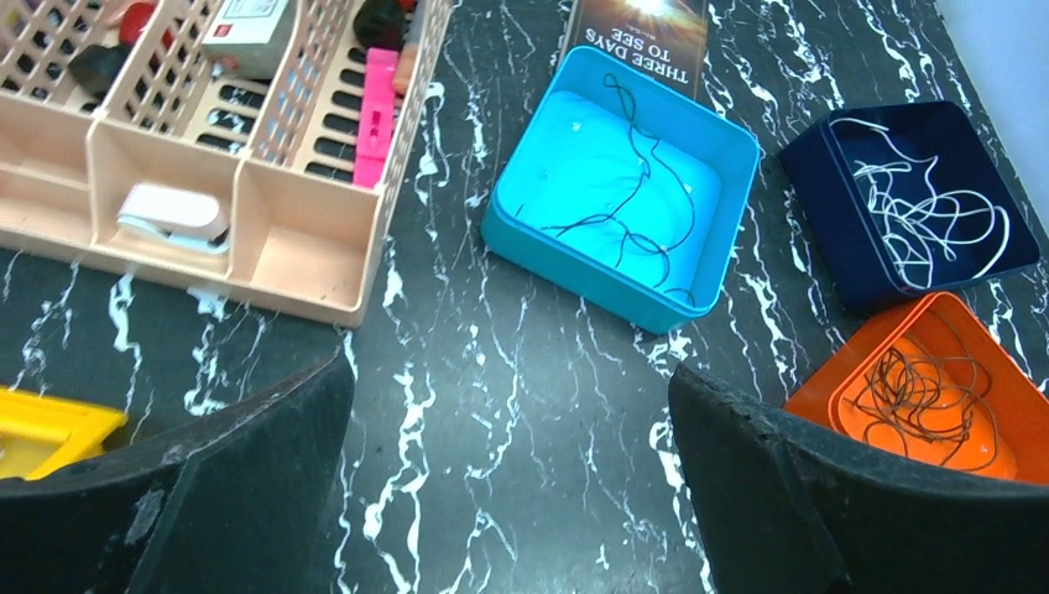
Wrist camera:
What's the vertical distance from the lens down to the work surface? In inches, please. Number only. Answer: 15.2
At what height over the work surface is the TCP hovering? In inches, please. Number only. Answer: 9.5
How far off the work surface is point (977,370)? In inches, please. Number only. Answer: 1.2
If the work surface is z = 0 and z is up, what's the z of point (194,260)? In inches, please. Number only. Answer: 1.2
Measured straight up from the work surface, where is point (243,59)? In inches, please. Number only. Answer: 1.3
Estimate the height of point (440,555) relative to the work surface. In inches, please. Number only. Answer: 0.0
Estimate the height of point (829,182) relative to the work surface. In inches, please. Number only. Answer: 1.6
